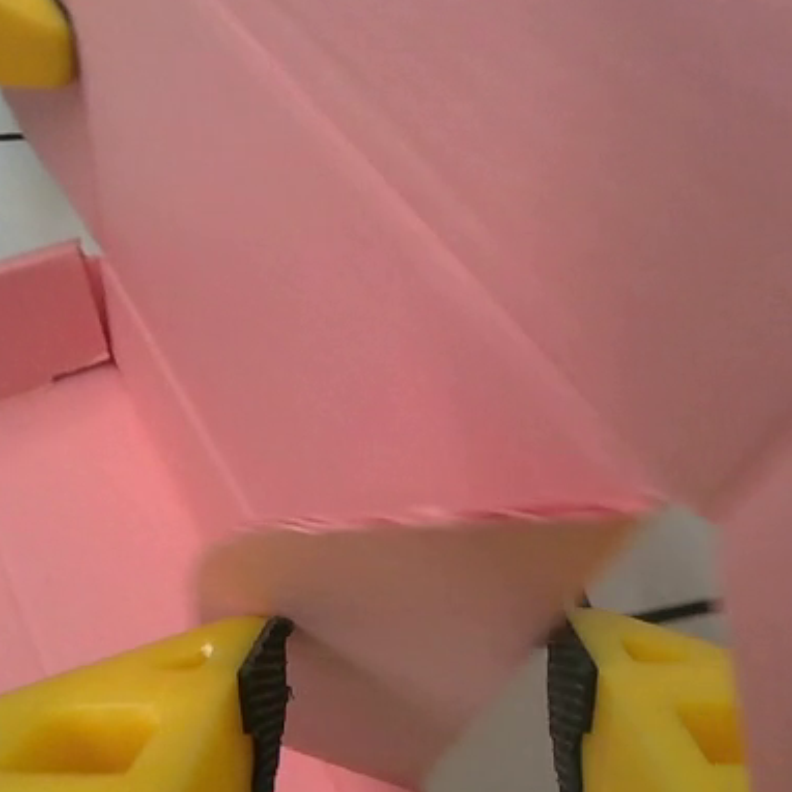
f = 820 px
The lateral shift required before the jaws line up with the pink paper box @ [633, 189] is 1.4cm right.
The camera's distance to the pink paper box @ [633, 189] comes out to 5.7cm.
